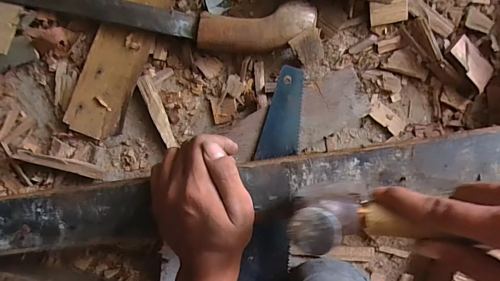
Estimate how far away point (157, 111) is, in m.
0.40
